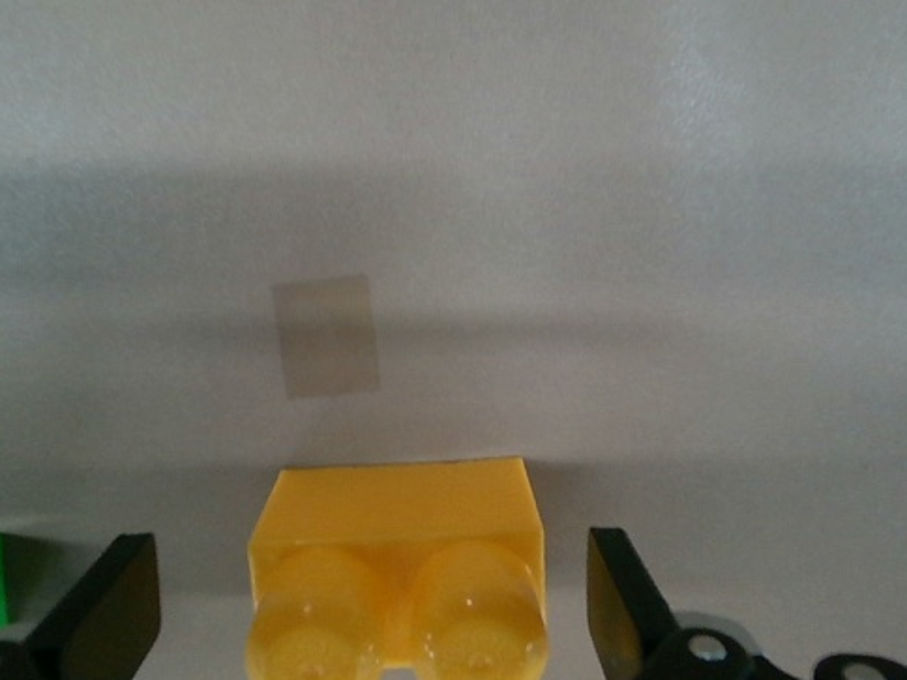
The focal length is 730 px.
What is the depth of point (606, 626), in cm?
13.3
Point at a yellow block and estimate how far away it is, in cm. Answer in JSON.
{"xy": [392, 566], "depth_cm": 15.6}
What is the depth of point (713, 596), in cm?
19.6
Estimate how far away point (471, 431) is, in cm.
18.9
